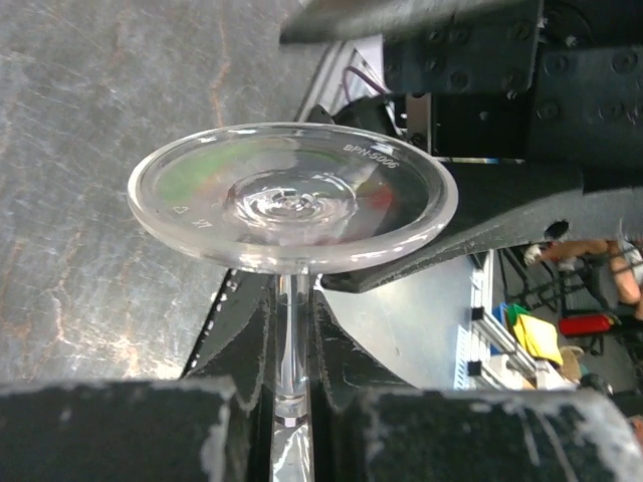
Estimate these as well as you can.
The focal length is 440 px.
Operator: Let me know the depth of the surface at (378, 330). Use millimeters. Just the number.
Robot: 631
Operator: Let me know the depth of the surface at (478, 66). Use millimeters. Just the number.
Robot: 149
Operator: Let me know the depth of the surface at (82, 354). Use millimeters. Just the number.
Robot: 337
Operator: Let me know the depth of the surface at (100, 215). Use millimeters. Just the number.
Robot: 376
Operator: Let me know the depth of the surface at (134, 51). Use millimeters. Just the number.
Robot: 444
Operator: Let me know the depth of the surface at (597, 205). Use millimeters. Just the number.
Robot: 144
